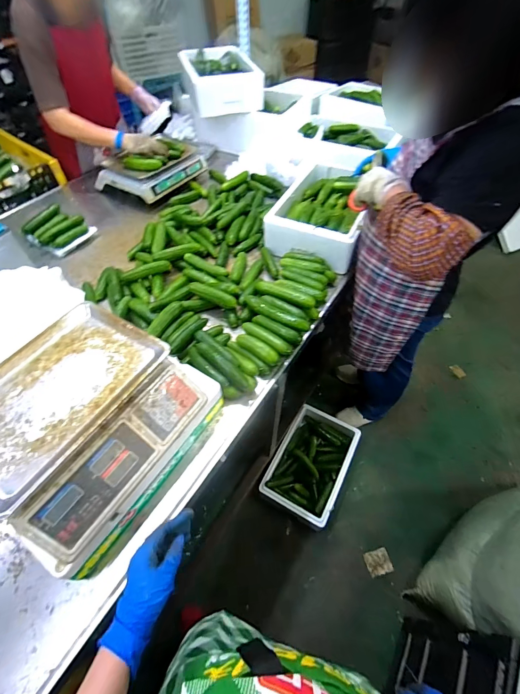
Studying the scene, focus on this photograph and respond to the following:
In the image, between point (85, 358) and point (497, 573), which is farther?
point (497, 573)

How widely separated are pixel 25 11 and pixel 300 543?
2078mm

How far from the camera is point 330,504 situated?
1.30m

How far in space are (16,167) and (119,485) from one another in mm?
1792

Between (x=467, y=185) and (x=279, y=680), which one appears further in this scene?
(x=467, y=185)

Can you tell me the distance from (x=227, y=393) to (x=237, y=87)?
1356 millimetres

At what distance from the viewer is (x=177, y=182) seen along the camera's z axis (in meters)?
1.31

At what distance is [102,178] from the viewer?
1299mm

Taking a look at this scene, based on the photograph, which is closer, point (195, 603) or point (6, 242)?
point (6, 242)

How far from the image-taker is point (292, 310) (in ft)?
2.72

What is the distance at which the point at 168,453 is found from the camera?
60.4 cm

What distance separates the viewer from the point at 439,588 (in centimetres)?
109.0

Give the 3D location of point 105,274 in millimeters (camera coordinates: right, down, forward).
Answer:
(-462, -216, 973)

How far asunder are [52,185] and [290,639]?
200.3cm

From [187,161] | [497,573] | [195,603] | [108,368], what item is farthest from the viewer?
[187,161]

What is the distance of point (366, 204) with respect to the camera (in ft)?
2.71

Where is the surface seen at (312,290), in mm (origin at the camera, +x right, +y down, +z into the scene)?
(140, -153, 880)

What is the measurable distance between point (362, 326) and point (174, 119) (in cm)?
147.6

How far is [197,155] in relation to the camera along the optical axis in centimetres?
135.3

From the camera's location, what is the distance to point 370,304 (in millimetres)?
988

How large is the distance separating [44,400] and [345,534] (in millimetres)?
1233

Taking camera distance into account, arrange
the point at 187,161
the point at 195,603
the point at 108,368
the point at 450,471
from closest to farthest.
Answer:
1. the point at 108,368
2. the point at 195,603
3. the point at 187,161
4. the point at 450,471

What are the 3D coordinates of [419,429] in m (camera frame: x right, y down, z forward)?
(0.764, 0.394, 1.561)
